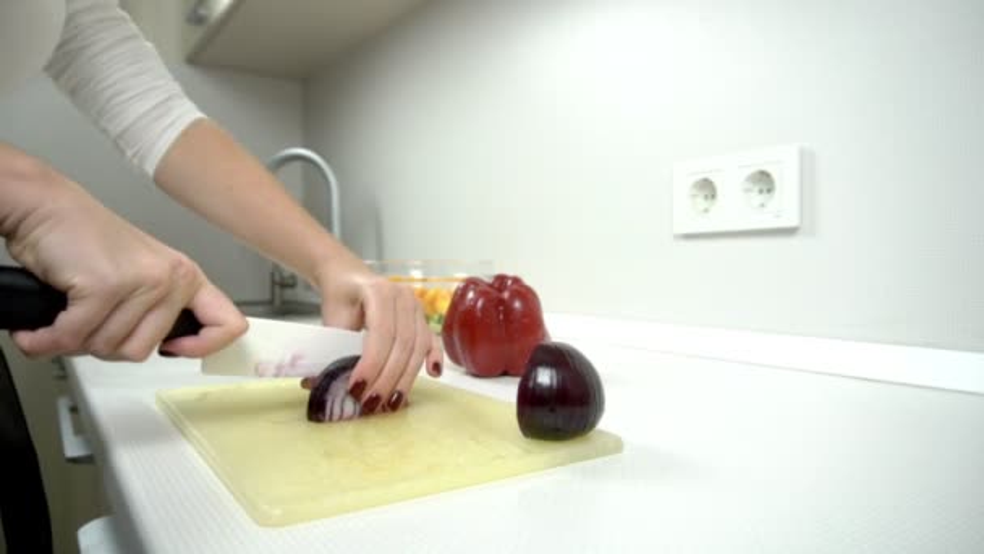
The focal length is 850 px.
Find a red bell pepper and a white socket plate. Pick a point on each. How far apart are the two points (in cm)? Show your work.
Red bell pepper: pixel (492, 326), depth ~ 79.3 cm
White socket plate: pixel (735, 191), depth ~ 82.6 cm
Offset across the image ~ 26.8 cm
Depth offset = 82.6 - 79.3 = 3.3 cm
Distance = sqrt(offset across the image**2 + depth offset**2) = sqrt(26.8**2 + 3.3**2) = 27.0 cm
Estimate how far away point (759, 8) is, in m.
0.816
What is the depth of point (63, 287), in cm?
50.1
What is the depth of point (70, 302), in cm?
50.4
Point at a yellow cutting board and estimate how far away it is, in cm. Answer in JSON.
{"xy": [358, 447], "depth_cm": 54.8}
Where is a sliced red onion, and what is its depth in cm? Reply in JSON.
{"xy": [334, 394], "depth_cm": 61.7}
